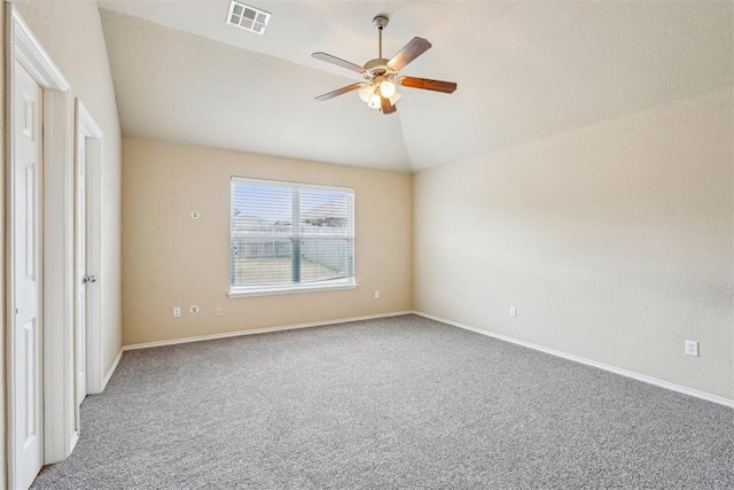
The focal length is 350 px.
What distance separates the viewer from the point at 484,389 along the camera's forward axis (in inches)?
117

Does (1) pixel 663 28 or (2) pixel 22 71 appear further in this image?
(1) pixel 663 28

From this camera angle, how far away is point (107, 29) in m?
2.97

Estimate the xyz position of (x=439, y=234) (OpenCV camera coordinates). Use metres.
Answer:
(1.15, -0.16, 5.54)

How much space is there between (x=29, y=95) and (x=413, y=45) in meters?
2.13

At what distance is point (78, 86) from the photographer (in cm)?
233

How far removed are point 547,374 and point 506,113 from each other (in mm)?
2768

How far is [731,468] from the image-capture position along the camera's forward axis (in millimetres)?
1937

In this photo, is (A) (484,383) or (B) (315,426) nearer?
(B) (315,426)

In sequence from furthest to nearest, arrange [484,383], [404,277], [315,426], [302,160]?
[404,277] > [302,160] > [484,383] > [315,426]

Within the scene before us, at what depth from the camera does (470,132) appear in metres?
4.46

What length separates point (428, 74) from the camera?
366 centimetres

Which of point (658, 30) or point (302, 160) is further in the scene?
point (302, 160)

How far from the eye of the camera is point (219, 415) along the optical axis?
253 cm

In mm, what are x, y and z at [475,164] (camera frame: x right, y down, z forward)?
(1522, -1128, 4930)

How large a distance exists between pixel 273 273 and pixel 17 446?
345 centimetres

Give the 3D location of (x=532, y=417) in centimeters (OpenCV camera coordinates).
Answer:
(118, 123, 251)

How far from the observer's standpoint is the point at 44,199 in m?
1.93

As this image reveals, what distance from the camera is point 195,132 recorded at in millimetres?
4203

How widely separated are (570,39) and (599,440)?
298 centimetres

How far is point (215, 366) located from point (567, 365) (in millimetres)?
3556

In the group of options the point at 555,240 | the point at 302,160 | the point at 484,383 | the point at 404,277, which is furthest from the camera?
the point at 404,277

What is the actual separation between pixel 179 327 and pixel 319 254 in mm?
2091
